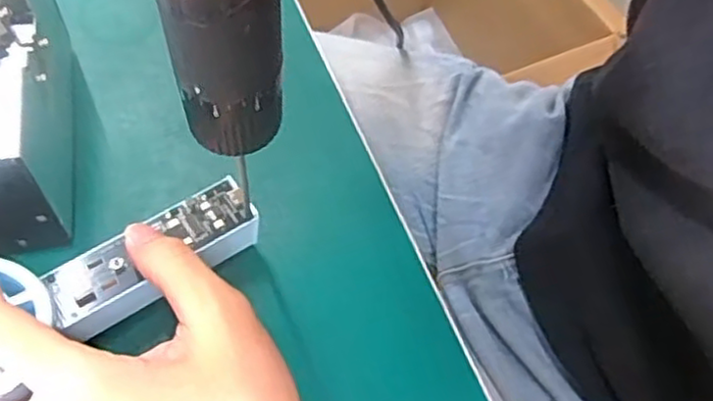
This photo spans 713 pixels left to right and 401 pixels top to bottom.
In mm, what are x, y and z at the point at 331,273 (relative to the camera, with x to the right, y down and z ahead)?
(-13, 36, 339)

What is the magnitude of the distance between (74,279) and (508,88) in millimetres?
414

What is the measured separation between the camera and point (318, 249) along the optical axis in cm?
34.0

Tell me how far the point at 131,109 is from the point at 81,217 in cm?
6.8

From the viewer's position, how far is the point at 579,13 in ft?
3.08

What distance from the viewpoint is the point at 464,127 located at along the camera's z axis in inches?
22.28

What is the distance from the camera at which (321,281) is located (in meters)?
0.34

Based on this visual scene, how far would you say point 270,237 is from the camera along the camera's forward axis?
0.33m

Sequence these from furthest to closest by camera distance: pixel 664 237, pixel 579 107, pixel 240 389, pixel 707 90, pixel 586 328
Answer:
1. pixel 579 107
2. pixel 586 328
3. pixel 664 237
4. pixel 707 90
5. pixel 240 389

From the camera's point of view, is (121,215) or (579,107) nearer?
(121,215)

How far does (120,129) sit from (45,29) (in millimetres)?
67

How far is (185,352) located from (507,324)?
0.30 metres

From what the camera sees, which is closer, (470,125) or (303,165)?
(303,165)

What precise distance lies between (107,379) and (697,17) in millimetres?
296

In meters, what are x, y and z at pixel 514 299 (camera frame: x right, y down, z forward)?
(0.109, 0.070, 0.494)

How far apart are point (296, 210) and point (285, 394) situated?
0.11 metres

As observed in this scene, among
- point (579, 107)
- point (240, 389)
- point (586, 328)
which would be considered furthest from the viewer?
point (579, 107)

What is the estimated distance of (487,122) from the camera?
21.86 inches

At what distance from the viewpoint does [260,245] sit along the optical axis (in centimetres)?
32.7

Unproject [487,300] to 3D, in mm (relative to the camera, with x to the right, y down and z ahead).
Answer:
(93, 72, 505)

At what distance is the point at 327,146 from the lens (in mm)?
347

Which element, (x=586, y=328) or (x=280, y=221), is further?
(x=586, y=328)

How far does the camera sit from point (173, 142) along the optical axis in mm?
354
